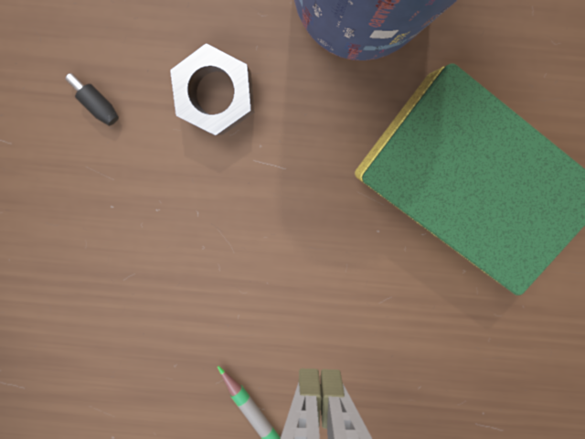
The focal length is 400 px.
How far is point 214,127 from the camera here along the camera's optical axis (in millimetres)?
206

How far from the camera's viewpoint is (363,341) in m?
0.252

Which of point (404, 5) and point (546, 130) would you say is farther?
point (546, 130)

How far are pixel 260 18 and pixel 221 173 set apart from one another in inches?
3.41

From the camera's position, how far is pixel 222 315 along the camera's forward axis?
0.250 meters

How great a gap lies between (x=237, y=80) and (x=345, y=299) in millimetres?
143

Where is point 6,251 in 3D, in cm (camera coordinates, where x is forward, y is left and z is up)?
(24.3, 17.5, -2.0)

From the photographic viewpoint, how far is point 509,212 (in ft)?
0.665

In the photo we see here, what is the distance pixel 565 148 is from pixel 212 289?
22.3 centimetres

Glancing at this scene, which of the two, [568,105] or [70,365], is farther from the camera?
[70,365]

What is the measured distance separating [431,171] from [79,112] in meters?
0.196

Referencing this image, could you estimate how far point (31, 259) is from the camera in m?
0.244

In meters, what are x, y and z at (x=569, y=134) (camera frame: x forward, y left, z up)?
(0.225, -0.157, 0.048)

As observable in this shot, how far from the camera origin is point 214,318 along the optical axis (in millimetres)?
250

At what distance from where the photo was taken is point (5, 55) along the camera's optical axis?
0.721 ft

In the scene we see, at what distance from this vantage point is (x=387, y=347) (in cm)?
25.3

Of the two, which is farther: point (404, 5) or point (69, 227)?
point (69, 227)

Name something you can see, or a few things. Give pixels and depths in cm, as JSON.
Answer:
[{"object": "sponge", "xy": [479, 178], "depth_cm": 19.9}, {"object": "plug", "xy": [93, 101], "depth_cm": 21.3}, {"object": "nut", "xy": [192, 79], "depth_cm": 20.7}]
